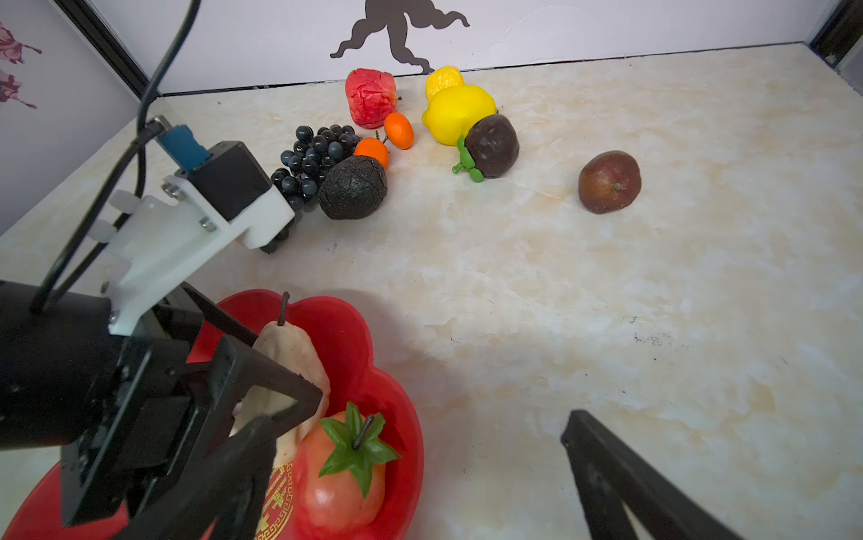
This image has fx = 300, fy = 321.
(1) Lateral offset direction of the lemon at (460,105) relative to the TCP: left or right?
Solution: Going by the photo, right.
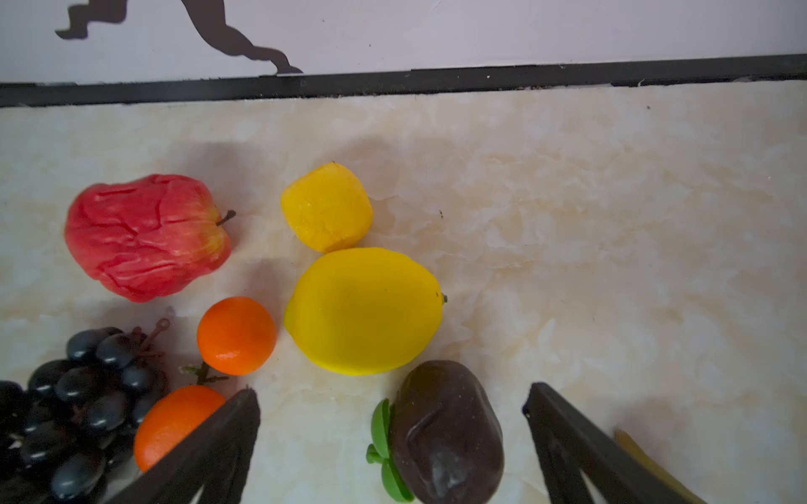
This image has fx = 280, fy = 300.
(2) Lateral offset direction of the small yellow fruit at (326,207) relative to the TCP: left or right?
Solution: Going by the photo, left.
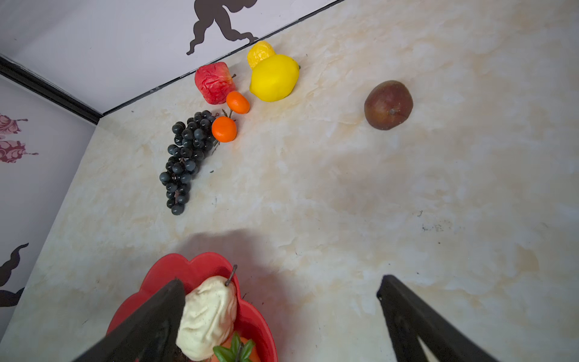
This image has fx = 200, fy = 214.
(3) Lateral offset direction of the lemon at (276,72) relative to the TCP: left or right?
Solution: Going by the photo, left.
